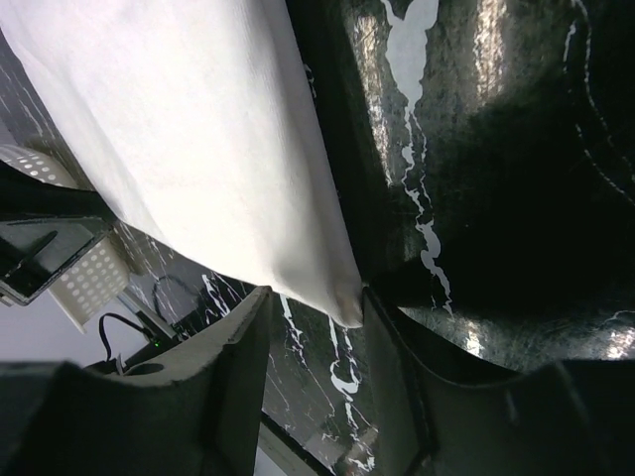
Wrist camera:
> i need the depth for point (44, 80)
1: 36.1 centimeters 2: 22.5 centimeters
2
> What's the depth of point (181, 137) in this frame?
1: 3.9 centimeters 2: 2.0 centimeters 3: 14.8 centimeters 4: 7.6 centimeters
3
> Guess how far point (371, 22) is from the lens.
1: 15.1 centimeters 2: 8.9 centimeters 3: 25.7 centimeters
2
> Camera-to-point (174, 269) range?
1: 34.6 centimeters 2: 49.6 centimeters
1
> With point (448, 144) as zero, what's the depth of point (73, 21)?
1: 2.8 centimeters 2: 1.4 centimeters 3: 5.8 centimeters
3
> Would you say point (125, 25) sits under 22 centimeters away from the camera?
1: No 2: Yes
2
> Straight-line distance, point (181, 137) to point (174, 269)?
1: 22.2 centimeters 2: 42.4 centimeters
1
